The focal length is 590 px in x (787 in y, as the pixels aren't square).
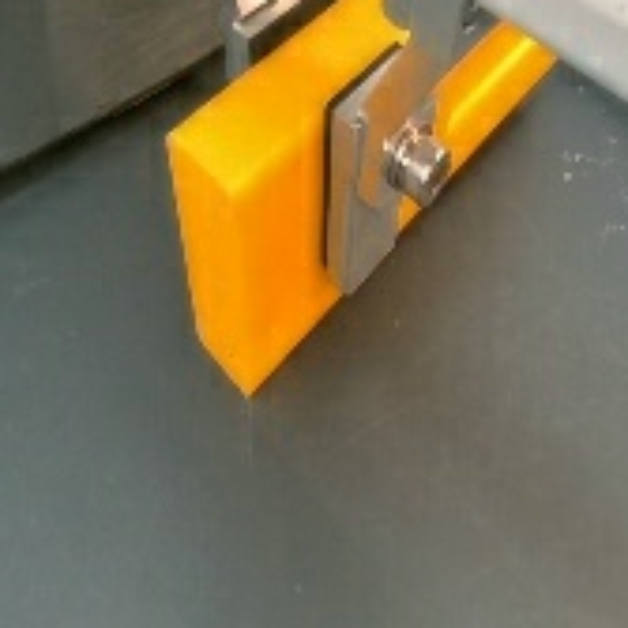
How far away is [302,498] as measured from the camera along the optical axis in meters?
0.13

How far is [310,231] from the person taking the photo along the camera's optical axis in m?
0.14

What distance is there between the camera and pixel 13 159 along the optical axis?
0.17 metres

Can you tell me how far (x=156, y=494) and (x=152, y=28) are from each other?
0.396 ft

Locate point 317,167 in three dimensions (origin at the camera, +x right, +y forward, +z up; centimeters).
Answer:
(0.1, 12.8, 2.4)

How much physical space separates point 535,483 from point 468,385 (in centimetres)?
2.4

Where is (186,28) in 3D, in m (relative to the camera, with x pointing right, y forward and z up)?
(-0.044, 0.200, 0.074)

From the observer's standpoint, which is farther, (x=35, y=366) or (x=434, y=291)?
(x=434, y=291)

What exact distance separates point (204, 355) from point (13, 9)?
9.8 centimetres

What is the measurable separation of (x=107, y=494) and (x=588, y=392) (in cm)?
12.2

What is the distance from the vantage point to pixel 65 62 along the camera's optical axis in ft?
0.58

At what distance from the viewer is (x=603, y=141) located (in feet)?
0.69

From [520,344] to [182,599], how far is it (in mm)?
101

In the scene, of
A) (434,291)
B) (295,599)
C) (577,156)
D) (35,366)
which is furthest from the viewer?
(577,156)

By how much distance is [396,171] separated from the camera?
0.12 metres

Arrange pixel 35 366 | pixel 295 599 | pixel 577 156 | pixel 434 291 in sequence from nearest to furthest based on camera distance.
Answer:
pixel 295 599 < pixel 35 366 < pixel 434 291 < pixel 577 156

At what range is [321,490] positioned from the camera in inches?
5.32

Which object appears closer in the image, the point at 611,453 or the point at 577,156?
the point at 611,453

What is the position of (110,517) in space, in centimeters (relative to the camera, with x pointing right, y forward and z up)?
(-4.5, 12.8, -3.4)

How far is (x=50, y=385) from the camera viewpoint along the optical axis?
0.470ft

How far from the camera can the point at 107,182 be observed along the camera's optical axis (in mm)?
181

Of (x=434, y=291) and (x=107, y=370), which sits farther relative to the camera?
(x=434, y=291)

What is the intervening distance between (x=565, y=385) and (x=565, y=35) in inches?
4.04
